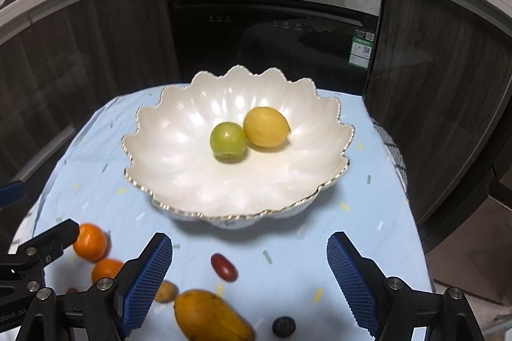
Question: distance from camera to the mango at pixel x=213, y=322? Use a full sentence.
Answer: Along the camera's viewing axis, the mango at pixel x=213, y=322 is 6.4 inches out.

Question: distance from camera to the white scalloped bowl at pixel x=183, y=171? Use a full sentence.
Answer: Along the camera's viewing axis, the white scalloped bowl at pixel x=183, y=171 is 11.9 inches out.

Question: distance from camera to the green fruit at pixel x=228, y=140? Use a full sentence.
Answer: Along the camera's viewing axis, the green fruit at pixel x=228, y=140 is 11.3 inches out.

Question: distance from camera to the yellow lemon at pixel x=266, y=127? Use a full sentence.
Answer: Along the camera's viewing axis, the yellow lemon at pixel x=266, y=127 is 11.3 inches out.

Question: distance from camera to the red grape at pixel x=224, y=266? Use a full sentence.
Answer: Along the camera's viewing axis, the red grape at pixel x=224, y=266 is 8.4 inches out.

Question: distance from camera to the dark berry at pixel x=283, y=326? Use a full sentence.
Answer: Along the camera's viewing axis, the dark berry at pixel x=283, y=326 is 6.8 inches out.

